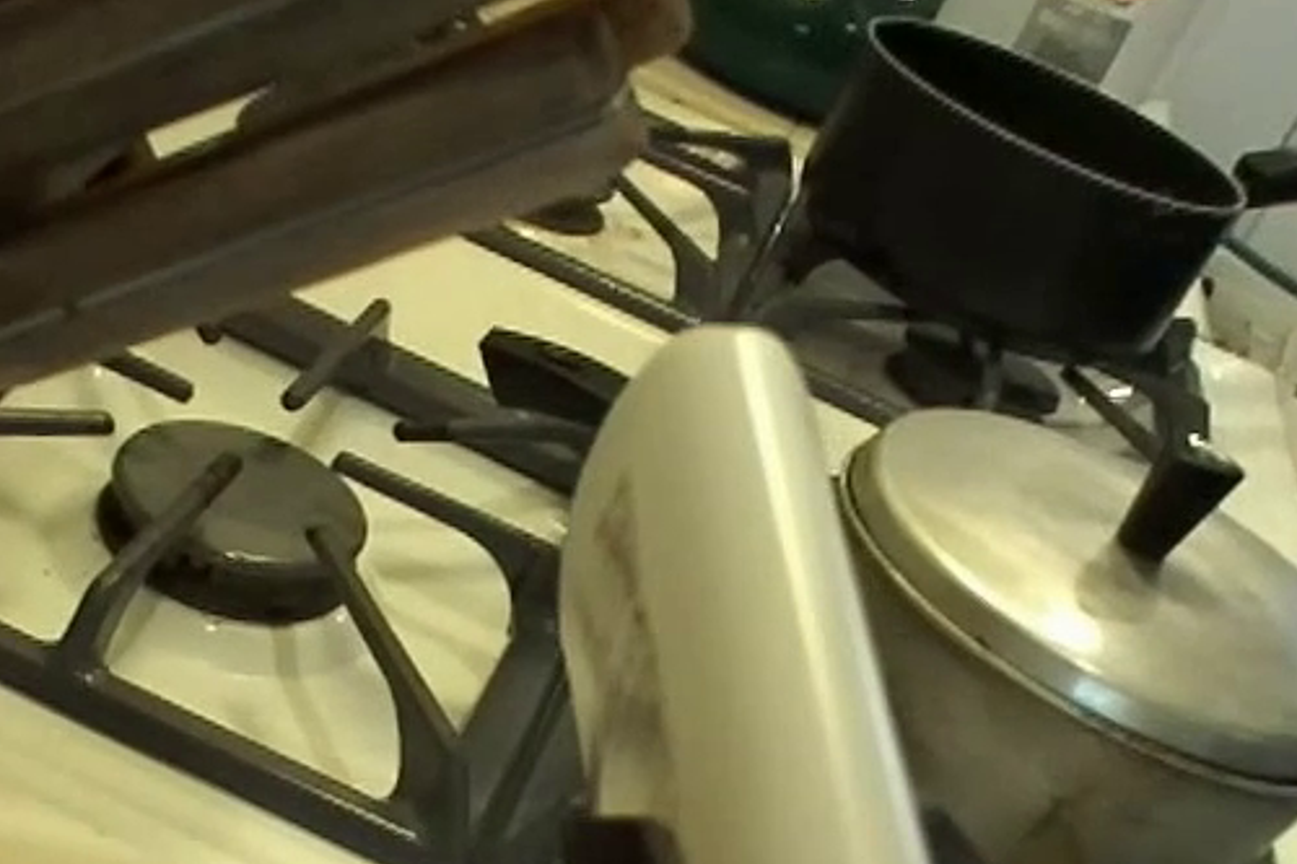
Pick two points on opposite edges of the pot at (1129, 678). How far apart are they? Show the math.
Real span ~ 14.9 cm
Opposite edges: (871, 442), (1271, 842)
Span in pixels = sqrt((1271 - 871)**2 + (842 - 442)**2) = 566 px
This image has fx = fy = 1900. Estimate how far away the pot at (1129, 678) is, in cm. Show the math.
Distance from the camera = focal length * real span / span in pixels = 1900 * 14.9 / 566 = 50.0 cm
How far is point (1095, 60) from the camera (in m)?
0.96
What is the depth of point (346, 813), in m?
0.47
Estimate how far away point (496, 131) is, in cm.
22.4
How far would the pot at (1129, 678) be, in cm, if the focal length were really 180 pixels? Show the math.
Distance from the camera = focal length * real span / span in pixels = 180 * 14.9 / 566 = 4.7 cm
